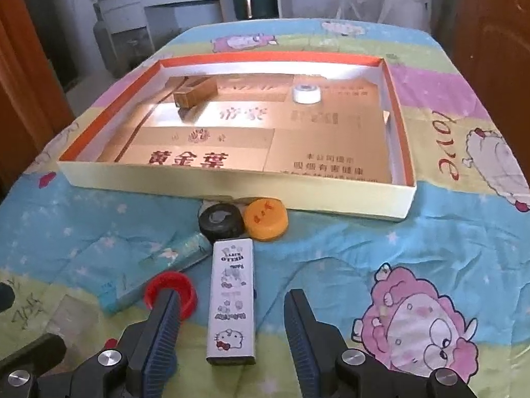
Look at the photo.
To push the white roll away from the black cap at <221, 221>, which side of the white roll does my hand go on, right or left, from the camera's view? left
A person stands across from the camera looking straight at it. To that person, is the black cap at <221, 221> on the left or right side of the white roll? right
